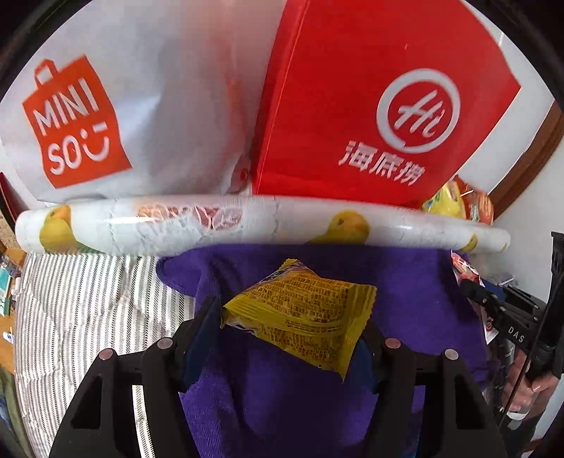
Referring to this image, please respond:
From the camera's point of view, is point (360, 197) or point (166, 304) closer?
point (166, 304)

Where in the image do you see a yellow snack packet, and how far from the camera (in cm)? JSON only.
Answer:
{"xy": [300, 317], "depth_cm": 8.8}

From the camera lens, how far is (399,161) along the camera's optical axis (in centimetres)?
17.0

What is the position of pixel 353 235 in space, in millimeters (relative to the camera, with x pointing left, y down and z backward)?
(-60, -8, -168)

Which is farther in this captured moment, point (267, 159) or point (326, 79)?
point (267, 159)

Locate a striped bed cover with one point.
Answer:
(88,299)

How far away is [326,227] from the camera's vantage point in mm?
160

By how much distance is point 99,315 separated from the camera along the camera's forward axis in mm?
134

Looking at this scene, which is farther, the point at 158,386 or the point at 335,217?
the point at 335,217

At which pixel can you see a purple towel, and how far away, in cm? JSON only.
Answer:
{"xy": [405, 292], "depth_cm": 21.3}

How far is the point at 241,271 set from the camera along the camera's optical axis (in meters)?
0.16

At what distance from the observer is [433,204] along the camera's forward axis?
25.9 centimetres

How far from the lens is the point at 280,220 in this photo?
15.2 cm

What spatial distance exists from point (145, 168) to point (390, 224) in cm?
20.1

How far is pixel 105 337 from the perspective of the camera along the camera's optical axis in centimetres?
12.7

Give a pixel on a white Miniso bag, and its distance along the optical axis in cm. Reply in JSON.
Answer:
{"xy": [141, 106], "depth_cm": 8.1}

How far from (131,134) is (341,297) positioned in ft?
0.46

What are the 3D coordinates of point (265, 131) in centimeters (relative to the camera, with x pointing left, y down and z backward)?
(1.0, -8.7, -15.1)

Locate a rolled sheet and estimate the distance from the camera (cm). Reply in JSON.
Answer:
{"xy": [247, 226], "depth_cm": 14.7}

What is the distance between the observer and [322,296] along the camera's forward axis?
88 mm

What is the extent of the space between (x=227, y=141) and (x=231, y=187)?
0.06m

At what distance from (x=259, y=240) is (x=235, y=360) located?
91 millimetres

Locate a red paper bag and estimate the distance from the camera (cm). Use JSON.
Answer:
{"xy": [370, 106], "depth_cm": 12.3}
